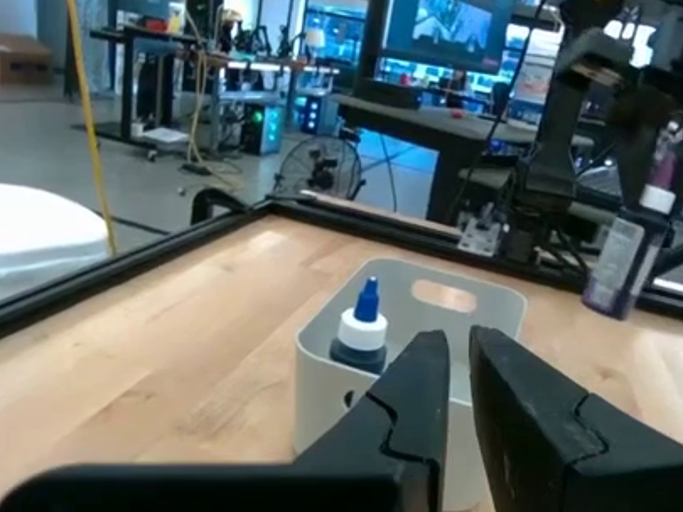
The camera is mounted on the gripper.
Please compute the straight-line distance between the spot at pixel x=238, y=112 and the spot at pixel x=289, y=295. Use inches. 175.2in
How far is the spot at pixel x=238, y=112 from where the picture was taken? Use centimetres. 476.5cm
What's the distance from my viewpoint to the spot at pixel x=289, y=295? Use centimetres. 57.9cm
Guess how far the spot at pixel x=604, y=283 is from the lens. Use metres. 0.370m
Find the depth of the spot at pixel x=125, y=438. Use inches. 13.9in
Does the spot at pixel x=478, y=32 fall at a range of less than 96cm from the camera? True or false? false
